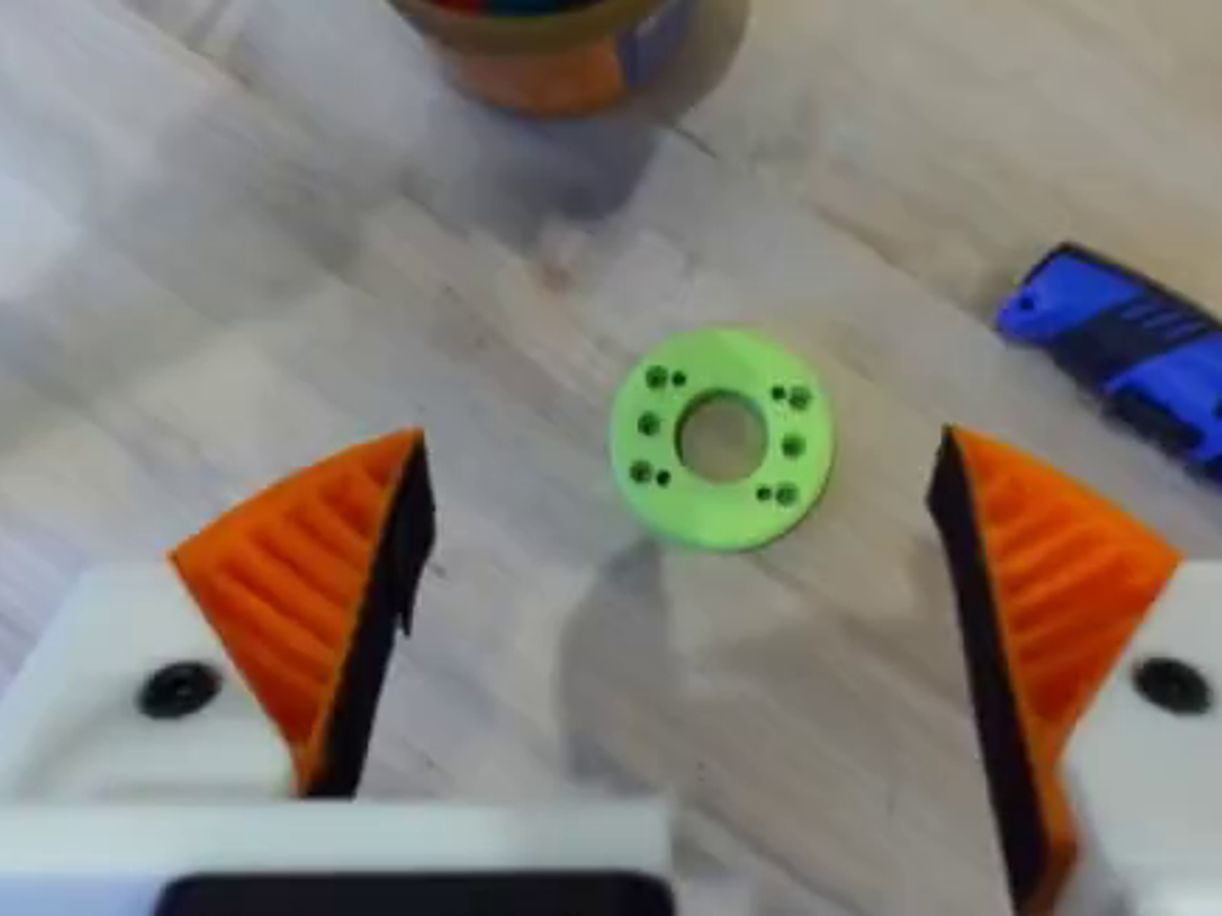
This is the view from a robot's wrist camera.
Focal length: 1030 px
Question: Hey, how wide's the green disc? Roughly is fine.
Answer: The green disc has a width of 88 millimeters.

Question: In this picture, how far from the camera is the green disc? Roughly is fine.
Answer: The image puts the green disc at a depth of 403 millimeters.

